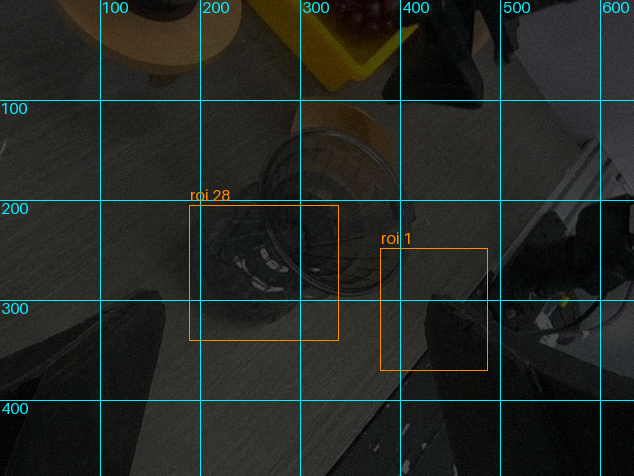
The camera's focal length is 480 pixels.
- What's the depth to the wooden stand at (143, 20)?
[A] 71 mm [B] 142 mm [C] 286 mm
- C
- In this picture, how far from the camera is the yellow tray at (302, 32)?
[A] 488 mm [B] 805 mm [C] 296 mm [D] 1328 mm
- A
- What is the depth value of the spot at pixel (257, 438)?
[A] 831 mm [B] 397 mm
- B
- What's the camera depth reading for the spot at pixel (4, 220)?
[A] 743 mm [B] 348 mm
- B
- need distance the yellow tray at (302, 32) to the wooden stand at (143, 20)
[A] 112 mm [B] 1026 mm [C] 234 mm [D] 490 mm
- C
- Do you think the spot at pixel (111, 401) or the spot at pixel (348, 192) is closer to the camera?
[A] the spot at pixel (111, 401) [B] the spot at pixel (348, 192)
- A
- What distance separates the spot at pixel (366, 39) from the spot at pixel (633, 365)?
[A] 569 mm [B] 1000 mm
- A
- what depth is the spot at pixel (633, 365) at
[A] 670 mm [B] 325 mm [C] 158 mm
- A
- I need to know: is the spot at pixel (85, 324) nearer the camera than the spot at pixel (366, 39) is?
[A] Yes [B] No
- A
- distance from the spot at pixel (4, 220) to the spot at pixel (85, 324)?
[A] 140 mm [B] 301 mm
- B
